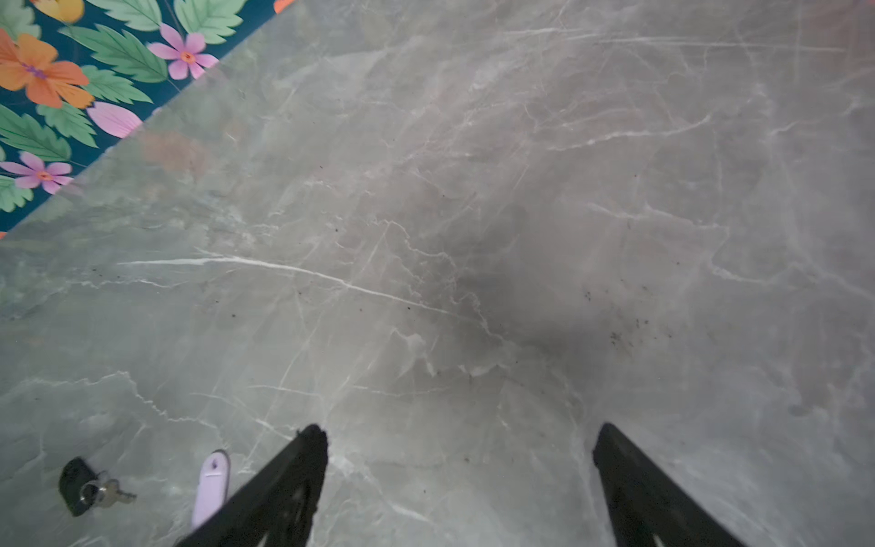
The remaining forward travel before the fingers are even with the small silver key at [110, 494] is 65 mm.
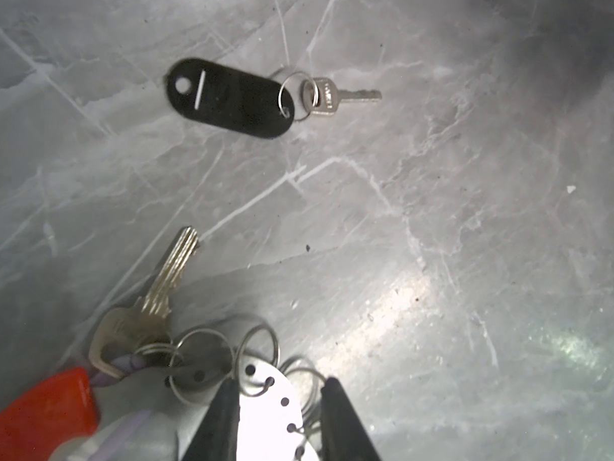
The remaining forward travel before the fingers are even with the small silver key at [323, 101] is 80 mm.
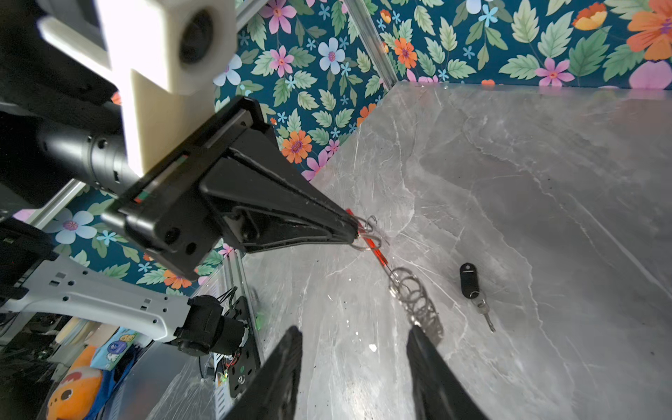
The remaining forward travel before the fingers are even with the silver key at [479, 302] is 160 mm.
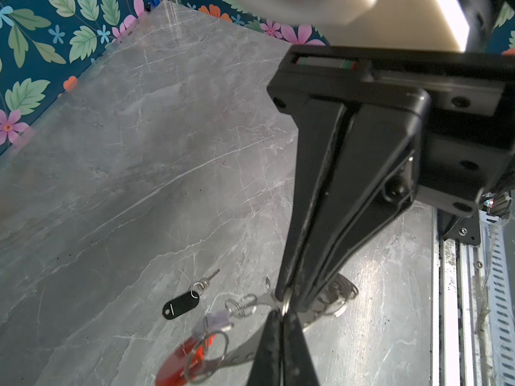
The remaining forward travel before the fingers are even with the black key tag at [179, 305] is 173 mm.
